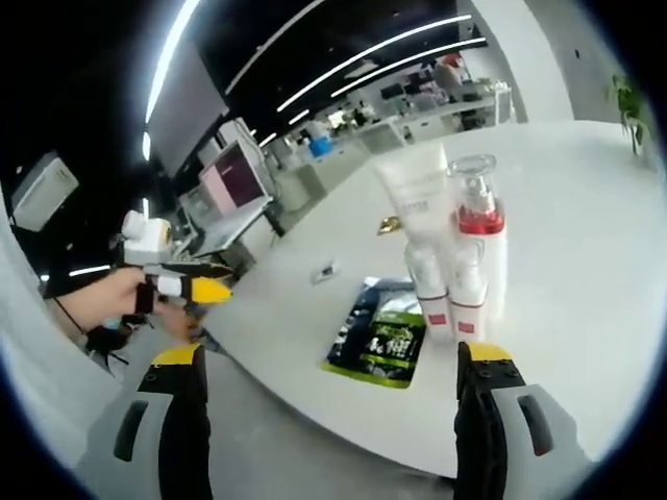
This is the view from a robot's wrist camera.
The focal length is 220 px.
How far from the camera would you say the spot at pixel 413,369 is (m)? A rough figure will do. 0.19
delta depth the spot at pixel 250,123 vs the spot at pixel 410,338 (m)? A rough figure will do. 3.73
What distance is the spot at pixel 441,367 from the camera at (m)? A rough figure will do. 0.18
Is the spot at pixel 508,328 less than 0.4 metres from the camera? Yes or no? yes
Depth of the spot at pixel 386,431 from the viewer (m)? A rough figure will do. 0.15
